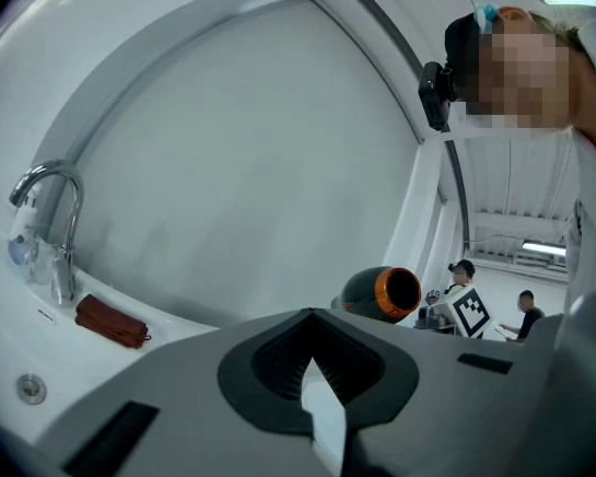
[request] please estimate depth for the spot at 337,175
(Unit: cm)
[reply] 75.0 cm
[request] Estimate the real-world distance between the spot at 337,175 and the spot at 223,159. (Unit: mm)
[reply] 515 mm
